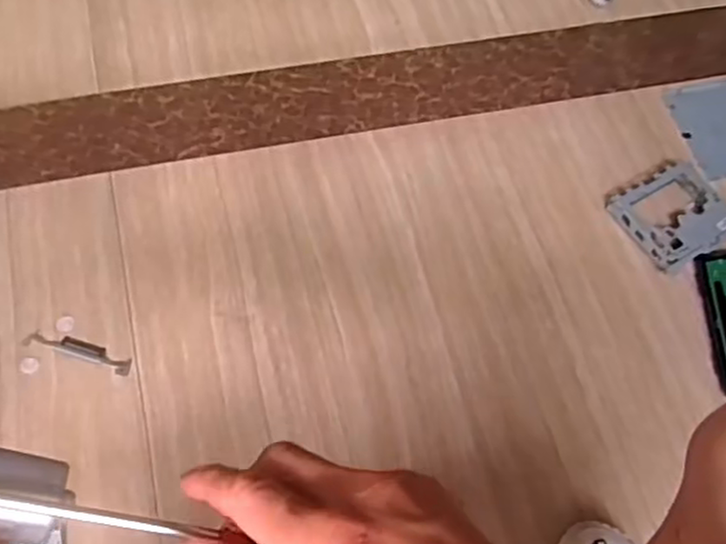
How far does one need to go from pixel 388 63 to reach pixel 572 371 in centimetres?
56.0

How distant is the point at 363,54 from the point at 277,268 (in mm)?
407

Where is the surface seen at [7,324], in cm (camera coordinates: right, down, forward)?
(-44.0, 6.9, 86.5)

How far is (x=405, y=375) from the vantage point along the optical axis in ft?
2.821

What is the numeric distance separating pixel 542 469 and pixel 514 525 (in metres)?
0.072

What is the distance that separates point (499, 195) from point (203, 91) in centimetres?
47.0

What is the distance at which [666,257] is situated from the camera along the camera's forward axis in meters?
0.943

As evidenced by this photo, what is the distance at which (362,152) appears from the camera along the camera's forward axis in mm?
1046

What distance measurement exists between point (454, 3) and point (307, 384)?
0.702 meters

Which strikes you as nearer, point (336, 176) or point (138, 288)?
point (138, 288)

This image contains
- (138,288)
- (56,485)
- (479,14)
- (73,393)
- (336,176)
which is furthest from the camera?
(479,14)

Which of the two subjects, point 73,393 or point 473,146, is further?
point 473,146

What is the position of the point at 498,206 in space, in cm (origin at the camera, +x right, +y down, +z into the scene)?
(18.9, -8.5, 99.6)

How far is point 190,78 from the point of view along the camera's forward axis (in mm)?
1121

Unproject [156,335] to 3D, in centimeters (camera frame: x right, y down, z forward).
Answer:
(-25.8, 8.3, 87.0)

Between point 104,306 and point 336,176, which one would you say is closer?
point 104,306

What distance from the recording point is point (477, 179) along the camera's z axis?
1022 millimetres

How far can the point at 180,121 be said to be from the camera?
41.92 inches

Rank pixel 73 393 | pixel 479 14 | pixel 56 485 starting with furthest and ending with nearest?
1. pixel 479 14
2. pixel 73 393
3. pixel 56 485

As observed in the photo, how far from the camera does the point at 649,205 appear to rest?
99.2cm

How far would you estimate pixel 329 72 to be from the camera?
1126 mm

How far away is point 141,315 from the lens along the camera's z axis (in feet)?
2.900

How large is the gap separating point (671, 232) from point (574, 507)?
41.2cm
